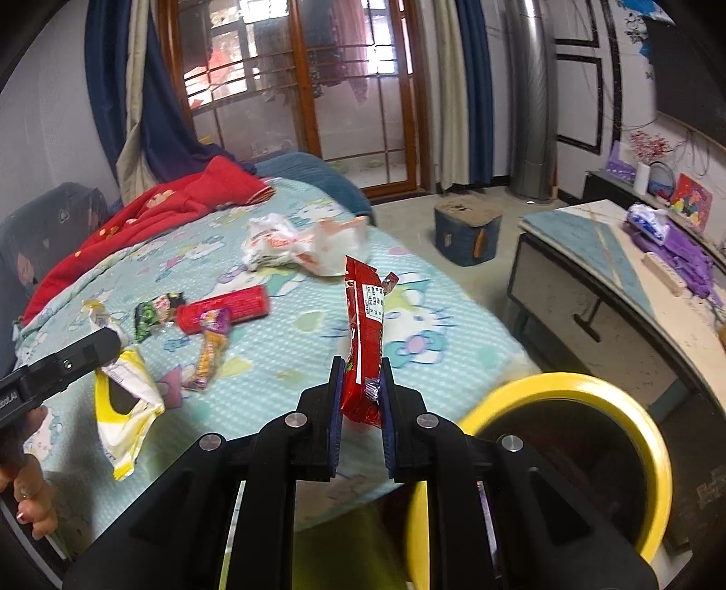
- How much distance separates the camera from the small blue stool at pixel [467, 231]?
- ~1128 mm
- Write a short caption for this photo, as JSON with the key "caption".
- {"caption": "Tidying up snack wrappers with a gripper"}
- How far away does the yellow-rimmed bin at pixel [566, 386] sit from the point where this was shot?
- ~210 mm
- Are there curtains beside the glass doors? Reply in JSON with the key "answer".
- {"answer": "yes"}
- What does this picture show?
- A gripper holds a red wrapper in a living room, with more wrappers lying on a pale blue patterned cover and a yellow-rimmed bin nearby.
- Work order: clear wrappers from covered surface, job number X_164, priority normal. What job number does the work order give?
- X_164
